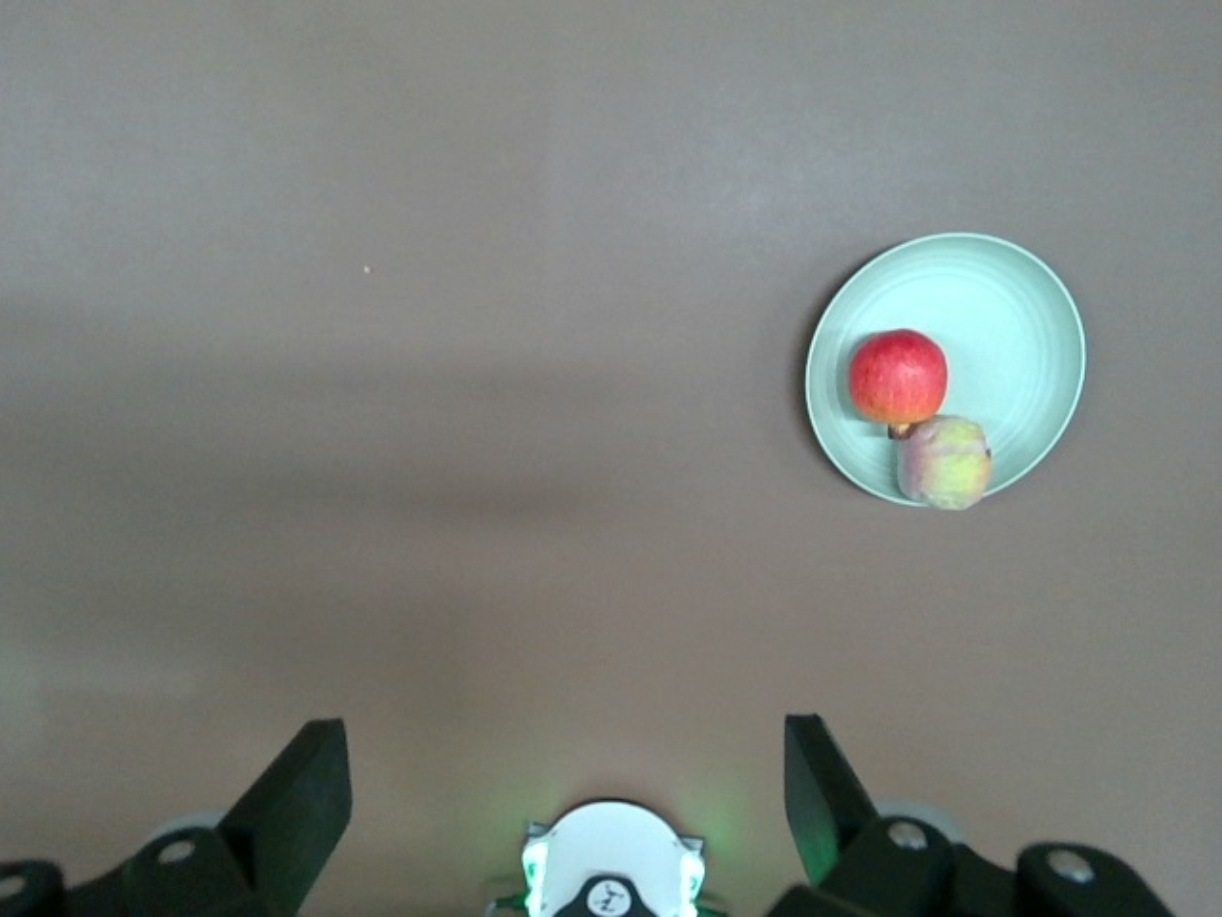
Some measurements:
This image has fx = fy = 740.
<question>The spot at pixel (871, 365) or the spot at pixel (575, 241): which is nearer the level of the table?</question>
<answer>The spot at pixel (575, 241)</answer>
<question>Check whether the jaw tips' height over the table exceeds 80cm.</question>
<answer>No</answer>
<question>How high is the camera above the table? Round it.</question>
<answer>63cm</answer>
